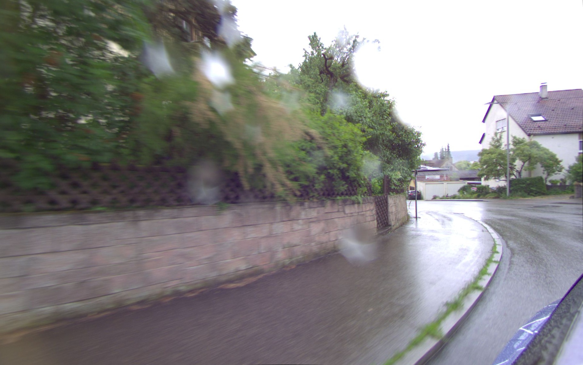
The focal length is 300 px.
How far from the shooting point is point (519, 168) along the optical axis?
98.0 ft

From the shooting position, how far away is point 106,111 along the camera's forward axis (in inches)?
151

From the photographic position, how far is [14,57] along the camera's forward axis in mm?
2525

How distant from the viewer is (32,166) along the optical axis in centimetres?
292

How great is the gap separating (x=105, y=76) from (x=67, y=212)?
1402mm

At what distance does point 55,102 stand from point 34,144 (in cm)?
65

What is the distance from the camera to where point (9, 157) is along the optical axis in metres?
2.90

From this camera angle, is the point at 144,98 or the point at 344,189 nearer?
the point at 144,98

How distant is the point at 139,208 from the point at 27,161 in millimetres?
1102

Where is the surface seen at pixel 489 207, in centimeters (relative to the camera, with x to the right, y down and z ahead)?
(1179, 162, 1756)

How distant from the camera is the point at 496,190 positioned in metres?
29.1

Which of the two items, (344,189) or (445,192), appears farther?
(445,192)

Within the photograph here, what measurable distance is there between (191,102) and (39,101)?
1.49m

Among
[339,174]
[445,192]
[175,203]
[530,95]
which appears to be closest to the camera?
[175,203]

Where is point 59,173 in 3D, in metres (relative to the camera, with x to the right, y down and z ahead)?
(-2.41, -0.06, 3.18)

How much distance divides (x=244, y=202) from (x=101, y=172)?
1969mm

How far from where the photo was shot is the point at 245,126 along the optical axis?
10.3 ft

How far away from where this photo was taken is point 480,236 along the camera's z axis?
26.0 ft

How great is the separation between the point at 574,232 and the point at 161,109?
11.3 m

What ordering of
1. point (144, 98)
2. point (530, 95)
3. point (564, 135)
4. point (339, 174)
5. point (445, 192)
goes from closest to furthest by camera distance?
point (144, 98)
point (339, 174)
point (564, 135)
point (530, 95)
point (445, 192)

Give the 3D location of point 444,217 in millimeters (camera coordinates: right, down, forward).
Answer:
(6476, 1552, 12482)

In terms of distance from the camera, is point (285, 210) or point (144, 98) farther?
point (285, 210)

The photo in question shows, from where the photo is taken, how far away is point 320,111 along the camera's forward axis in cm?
634
